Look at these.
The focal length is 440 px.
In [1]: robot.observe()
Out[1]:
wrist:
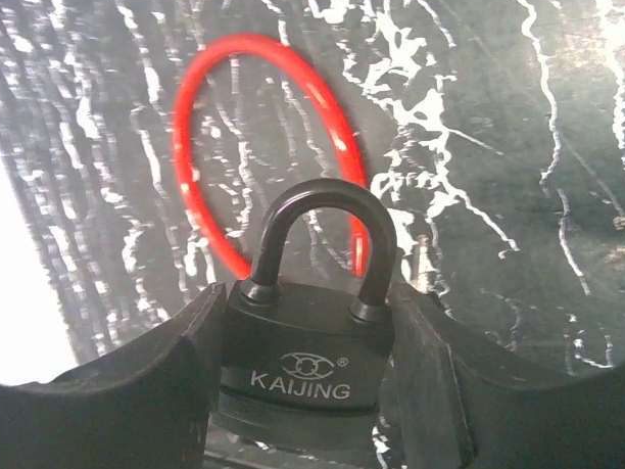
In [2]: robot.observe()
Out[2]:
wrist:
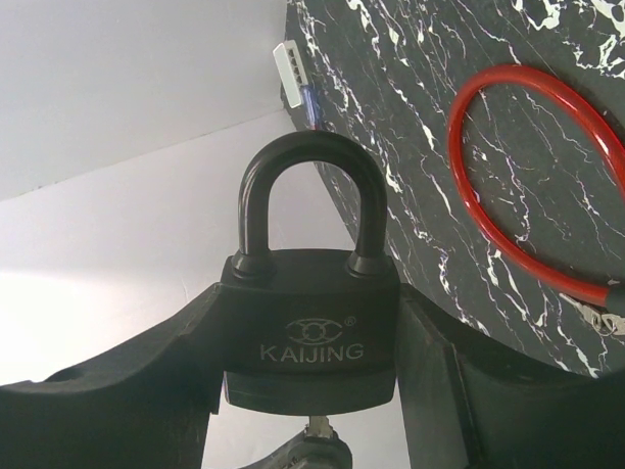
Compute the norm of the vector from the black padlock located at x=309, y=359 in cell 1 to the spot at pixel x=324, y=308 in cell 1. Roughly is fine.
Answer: Roughly 17 millimeters in a straight line.
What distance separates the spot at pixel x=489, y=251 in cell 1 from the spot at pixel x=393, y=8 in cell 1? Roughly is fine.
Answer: Around 142 millimeters.
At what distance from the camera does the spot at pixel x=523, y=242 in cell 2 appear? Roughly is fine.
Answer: The depth is 393 millimeters.
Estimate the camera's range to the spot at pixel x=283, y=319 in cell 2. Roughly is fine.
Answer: I'd estimate 131 millimeters.
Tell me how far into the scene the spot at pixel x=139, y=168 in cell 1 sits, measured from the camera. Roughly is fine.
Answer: The depth is 419 millimeters.
